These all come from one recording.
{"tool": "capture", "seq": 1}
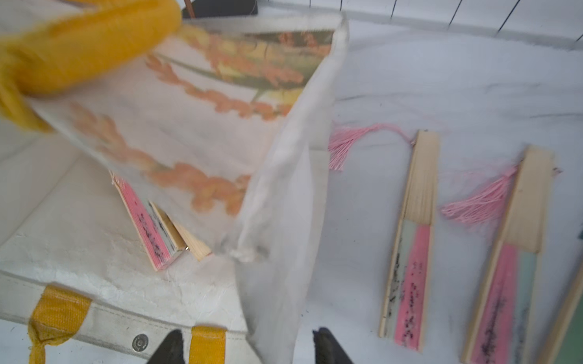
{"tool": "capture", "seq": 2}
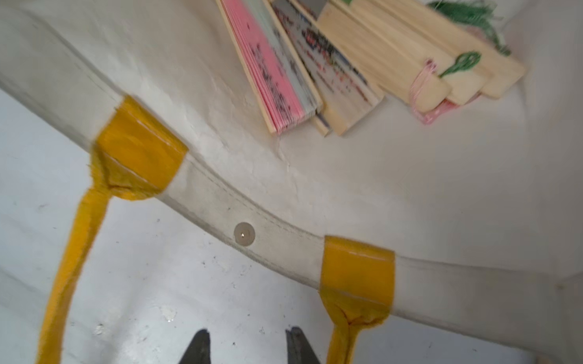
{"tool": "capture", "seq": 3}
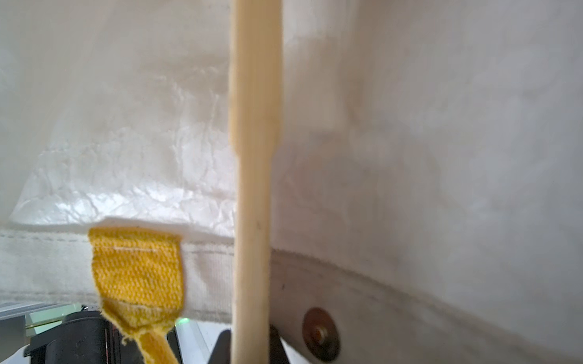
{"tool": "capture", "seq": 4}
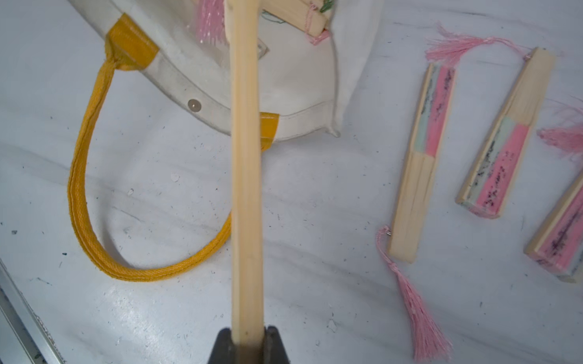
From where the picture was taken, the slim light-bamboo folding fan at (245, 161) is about 8.9 centimetres away.
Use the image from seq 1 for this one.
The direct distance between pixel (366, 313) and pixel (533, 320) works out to 13.0 centimetres.
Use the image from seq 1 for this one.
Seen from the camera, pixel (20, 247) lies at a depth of 21.1 centimetres.
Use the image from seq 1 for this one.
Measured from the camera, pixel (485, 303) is 25.1 centimetres away.
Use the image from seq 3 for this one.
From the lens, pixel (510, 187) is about 5.1 centimetres away.
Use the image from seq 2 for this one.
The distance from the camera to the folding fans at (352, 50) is 19.8 centimetres.
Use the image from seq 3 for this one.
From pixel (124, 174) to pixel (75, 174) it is 2.7 centimetres.
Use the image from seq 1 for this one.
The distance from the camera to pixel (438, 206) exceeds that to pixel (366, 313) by 4.3 centimetres.
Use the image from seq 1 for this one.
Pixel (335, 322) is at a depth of 25.3 centimetres.
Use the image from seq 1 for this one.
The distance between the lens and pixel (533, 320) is 24.9 centimetres.
